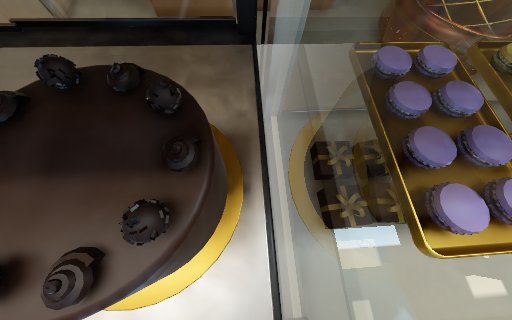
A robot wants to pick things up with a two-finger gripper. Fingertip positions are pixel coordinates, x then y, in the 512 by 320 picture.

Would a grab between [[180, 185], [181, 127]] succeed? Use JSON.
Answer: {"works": true}

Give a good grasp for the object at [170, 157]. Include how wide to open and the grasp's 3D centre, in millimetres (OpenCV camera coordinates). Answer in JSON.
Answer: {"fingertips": [[148, 154], [214, 154]], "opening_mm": 47, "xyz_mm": [-54, -4, 132]}

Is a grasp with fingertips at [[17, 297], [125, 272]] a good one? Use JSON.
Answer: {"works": true}

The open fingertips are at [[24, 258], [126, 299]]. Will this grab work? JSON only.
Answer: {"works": true}

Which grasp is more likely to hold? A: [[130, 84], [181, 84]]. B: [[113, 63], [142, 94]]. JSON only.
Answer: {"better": "B", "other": "finger_hits_object"}

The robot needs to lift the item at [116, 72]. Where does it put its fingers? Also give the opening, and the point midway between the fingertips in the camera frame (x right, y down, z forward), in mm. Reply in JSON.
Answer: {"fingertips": [[111, 65], [144, 92]], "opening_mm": 45, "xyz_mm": [-111, -70, 156]}

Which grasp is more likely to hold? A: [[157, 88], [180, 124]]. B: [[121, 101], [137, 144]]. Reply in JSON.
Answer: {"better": "A", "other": "misses"}

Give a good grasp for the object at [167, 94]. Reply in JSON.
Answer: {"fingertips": [[149, 124], [186, 85]]}

